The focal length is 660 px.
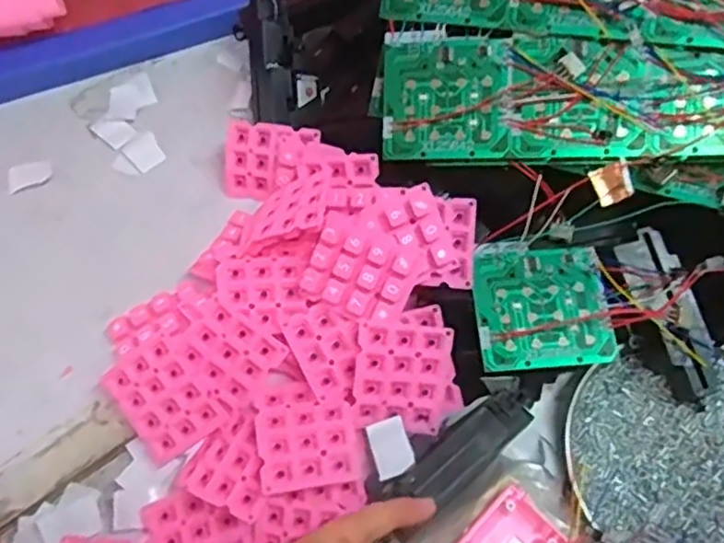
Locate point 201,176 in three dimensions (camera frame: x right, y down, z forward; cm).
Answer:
(-10.8, -6.4, 44.4)

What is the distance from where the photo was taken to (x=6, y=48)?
18.06 inches

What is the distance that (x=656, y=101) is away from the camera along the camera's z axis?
0.357m

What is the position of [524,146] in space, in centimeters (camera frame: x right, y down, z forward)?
(9.1, -7.0, 37.3)

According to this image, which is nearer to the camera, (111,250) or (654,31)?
(654,31)

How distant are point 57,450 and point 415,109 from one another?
279 millimetres

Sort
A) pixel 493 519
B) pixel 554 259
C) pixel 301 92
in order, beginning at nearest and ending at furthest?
pixel 493 519, pixel 554 259, pixel 301 92

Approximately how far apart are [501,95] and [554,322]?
0.429 ft

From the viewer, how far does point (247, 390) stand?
14.25 inches

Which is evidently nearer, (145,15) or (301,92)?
(301,92)

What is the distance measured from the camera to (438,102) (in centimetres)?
38.2

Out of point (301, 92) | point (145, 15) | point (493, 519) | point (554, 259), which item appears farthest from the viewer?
point (145, 15)

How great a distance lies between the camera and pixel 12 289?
1.366 ft

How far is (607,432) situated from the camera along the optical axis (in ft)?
1.213

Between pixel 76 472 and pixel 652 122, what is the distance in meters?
0.367

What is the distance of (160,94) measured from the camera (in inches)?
18.82

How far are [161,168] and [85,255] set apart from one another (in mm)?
76

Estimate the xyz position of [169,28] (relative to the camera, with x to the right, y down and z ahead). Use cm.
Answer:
(-14.0, -17.7, 48.2)

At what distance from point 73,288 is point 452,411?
0.247 meters

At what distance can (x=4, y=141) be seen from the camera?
0.456m

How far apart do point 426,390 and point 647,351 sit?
13.6 cm

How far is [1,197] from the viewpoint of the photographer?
44.3 cm
